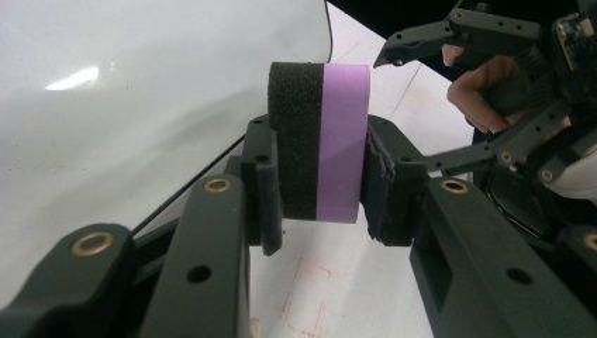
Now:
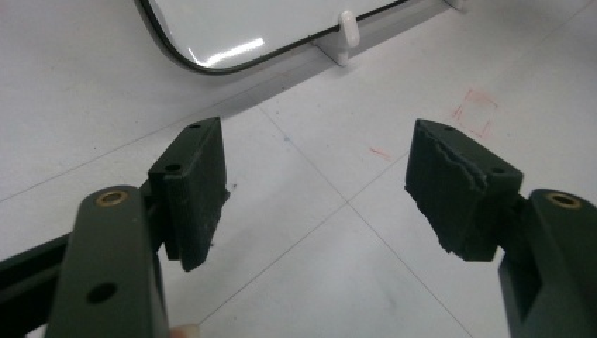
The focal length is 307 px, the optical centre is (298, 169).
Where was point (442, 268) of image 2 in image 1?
out of view
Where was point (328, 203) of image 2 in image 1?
out of view
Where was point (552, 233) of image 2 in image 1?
on the gripper
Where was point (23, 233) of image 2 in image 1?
out of view
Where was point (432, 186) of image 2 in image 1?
on the gripper
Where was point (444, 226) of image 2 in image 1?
on the gripper
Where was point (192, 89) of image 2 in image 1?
out of view
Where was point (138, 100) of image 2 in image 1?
out of view
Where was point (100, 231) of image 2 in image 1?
on the gripper
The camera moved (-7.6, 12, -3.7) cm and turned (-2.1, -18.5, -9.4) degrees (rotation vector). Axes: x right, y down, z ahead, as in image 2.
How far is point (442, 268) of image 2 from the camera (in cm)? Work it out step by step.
Match in image 1: out of view, so can't triangulate
Depth by eye ~ 15.6 cm
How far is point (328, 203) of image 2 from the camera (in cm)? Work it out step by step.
Match in image 1: out of view, so can't triangulate
Depth by eye ~ 16.2 cm
